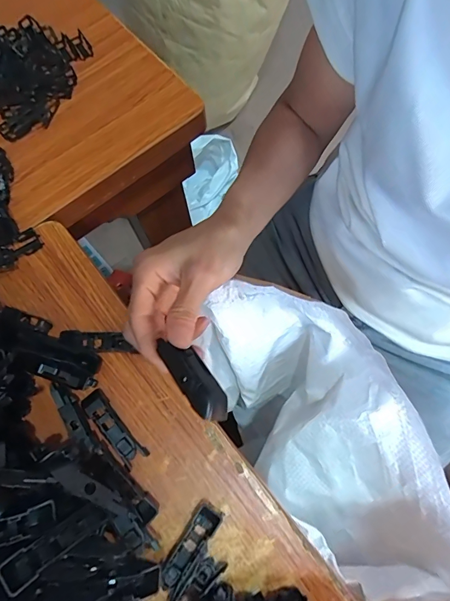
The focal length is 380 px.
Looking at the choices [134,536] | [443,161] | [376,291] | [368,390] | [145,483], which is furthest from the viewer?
[368,390]

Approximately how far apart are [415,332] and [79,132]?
0.40 m

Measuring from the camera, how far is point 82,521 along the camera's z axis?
0.834ft

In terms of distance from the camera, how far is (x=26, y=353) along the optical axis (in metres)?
0.30

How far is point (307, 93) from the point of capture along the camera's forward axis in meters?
0.35

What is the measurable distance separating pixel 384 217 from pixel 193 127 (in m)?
0.24

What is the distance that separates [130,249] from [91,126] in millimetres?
635

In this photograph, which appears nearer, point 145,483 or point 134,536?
point 134,536

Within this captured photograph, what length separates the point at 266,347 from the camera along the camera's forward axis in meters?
0.42

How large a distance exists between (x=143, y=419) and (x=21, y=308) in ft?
0.50

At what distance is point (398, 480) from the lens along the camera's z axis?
375mm

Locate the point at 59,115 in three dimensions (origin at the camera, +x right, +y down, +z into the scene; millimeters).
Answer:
(-179, -201, 415)

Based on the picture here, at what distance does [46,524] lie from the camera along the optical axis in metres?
0.24

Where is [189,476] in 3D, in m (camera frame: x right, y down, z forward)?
(-0.028, 0.138, 0.299)

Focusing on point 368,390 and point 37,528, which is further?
point 368,390

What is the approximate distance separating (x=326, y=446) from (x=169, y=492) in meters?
0.19

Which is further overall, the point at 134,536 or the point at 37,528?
the point at 134,536

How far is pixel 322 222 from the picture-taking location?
40.1cm

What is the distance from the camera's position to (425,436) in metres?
0.34

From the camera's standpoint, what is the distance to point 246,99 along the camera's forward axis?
1079mm

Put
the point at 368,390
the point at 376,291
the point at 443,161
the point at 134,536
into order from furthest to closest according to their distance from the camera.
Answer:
1. the point at 368,390
2. the point at 376,291
3. the point at 134,536
4. the point at 443,161

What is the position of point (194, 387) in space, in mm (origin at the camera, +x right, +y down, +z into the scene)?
(-18, 51, 225)
